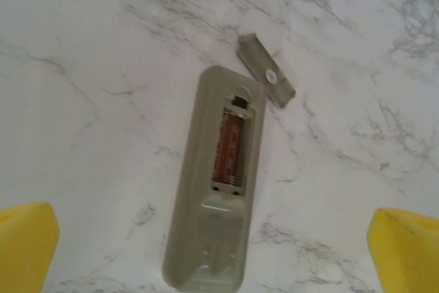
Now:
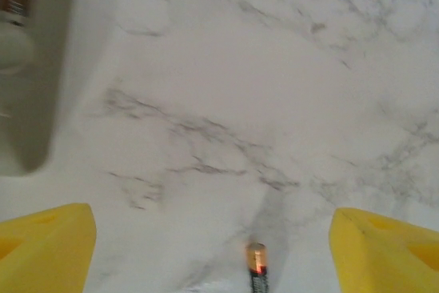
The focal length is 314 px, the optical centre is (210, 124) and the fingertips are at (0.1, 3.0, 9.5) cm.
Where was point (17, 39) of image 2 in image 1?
[239, 204]
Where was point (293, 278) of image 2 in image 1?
out of view
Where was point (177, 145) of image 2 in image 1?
[301, 263]
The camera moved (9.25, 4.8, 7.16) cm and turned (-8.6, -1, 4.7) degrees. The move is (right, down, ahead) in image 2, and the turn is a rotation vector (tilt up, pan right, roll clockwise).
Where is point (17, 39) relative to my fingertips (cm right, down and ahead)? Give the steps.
In image 1: (239, 204)
Lens distortion: small
With the camera's turn undone = (239, 204) rotated by (8.6, 1, -4.7) degrees = (248, 153)
Disparity in x = 248 - 17 = 231 px
Pixels from centre = 248 - 210 = 38 px
Depth = (focal length × move right - pixels from centre × move ahead) / disparity = (314 × 9.25 - 38 × 7.16) / 231 = (2904.5 - 272.08) / 231 = 2632.42 / 231 = 11.4 cm
Right of the camera = (x - centre x) × depth / focal length = (17 - 210) × 11.4 / 314 = -7.0 cm
Down from the camera = (y - centre y) × depth / focal length = (39 - 124) × 11.4 / 314 = -3.1 cm
From the fingertips = (right, down, depth) - fingertips = (-7.0, -3.1, 11.4) - (0.1, 3.0, 9.5) = (-7.1, -6.1, 1.9) cm
Between the fingers? no
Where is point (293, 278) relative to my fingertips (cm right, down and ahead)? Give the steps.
In image 1: out of view, so can't triangulate
Depth ≈ 18.7 cm
Right of the camera = (x - centre x) × depth / focal length = (293 - 210) × 18.7 / 314 = 4.9 cm
Down from the camera = (y - centre y) × depth / focal length = (278 - 124) × 18.7 / 314 = 9.2 cm
From the fingertips = (right, down, depth) - fingertips = (4.9, 9.2, 18.7) - (0.1, 3.0, 9.5) = (4.8, 6.2, 9.2) cm
Between the fingers? no
